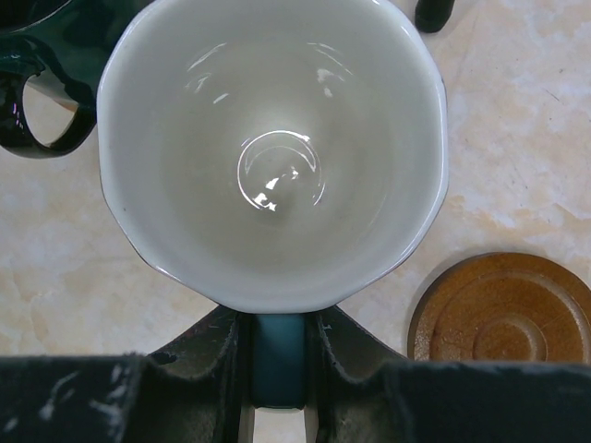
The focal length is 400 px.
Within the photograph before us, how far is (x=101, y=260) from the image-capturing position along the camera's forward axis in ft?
0.730

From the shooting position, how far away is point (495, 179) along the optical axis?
0.753 feet

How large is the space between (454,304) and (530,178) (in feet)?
0.282

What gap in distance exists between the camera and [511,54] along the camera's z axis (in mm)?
234

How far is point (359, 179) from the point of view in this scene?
11.5 centimetres

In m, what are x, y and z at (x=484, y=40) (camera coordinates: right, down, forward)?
(0.111, -0.107, 0.234)

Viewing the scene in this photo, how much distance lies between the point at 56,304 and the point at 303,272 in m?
0.183

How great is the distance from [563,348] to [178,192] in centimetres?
22.2

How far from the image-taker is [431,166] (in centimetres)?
9.7

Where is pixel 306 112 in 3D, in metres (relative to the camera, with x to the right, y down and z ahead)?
(0.003, -0.033, 0.120)

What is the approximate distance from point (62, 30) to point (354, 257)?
0.133 metres

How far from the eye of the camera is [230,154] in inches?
4.85

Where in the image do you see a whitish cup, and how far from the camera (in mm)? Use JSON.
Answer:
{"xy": [274, 148], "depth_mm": 127}

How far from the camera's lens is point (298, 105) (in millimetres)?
120

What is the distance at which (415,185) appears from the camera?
0.100 m

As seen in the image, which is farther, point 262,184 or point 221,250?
point 262,184

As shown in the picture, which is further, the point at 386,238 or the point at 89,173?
the point at 89,173

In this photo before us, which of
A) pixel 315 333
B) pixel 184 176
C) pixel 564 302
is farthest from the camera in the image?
pixel 564 302
